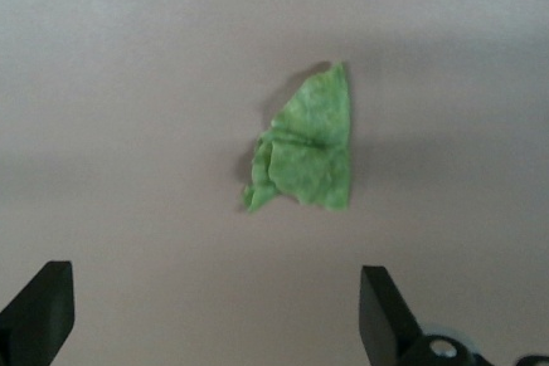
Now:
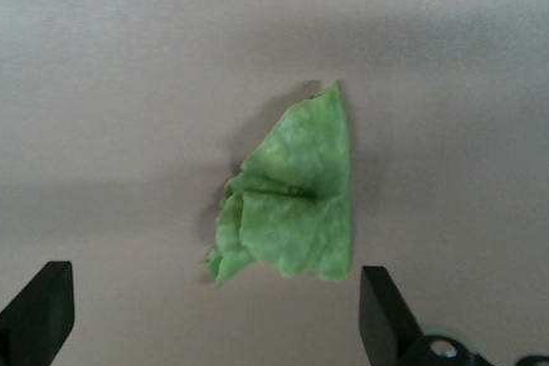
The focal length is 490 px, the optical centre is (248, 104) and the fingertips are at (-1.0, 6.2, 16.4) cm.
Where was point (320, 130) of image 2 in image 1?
[329, 96]
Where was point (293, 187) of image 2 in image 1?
[308, 138]
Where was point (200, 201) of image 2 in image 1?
[238, 150]
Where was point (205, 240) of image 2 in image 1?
[242, 179]
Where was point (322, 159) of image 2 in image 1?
[330, 117]
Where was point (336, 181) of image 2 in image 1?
[340, 134]
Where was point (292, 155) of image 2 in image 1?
[308, 113]
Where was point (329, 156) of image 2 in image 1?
[335, 116]
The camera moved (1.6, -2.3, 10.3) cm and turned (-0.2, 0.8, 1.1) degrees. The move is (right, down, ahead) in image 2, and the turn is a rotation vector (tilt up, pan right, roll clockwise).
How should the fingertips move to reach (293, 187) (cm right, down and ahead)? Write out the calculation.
Same point in image 1: (308, 138)
Lens distortion: small
Corrected for the turn = (308, 138) rotated by (0.2, -0.8, -1.1) degrees = (302, 135)
Parallax in y = 135 - 187 = -52 px
Pixels from centre = 135 - 104 = 31 px
Depth = (focal length * move down - pixels from centre * move ahead) / parallax = (490 * (-2.3) - 31 * 10.3) / (-52) = (-1127 - 319.3) / (-52) = -1446.3 / (-52) = 27.8 cm
Right of the camera = (x - centre x) * depth / focal length = (293 - 248) * 27.8 / 490 = 2.6 cm
Down from the camera = (y - centre y) * depth / focal length = (187 - 104) * 27.8 / 490 = 4.7 cm
From the fingertips = (right, down, depth) - fingertips = (2.6, 4.7, 27.8) - (-1.0, 6.2, 16.4) = (3.6, -1.5, 11.4) cm
Between the fingers? no
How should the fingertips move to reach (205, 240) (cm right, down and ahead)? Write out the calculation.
Same point in image 1: (242, 179)
Lens distortion: small
Corrected for the turn = (242, 179) rotated by (0.2, -0.8, -1.1) degrees = (237, 177)
Parallax in y = 177 - 240 = -63 px
Pixels from centre = 177 - 104 = 73 px
Depth = (focal length * move down - pixels from centre * move ahead) / parallax = (490 * (-2.3) - 73 * 10.3) / (-63) = (-1127 - 751.9) / (-63) = -1878.9 / (-63) = 29.8 cm
Right of the camera = (x - centre x) * depth / focal length = (205 - 248) * 29.8 / 490 = -2.6 cm
Down from the camera = (y - centre y) * depth / focal length = (240 - 104) * 29.8 / 490 = 8.3 cm
From the fingertips = (right, down, depth) - fingertips = (-2.6, 8.3, 29.8) - (-1.0, 6.2, 16.4) = (-1.6, 2.1, 13.4) cm
Between the fingers? no
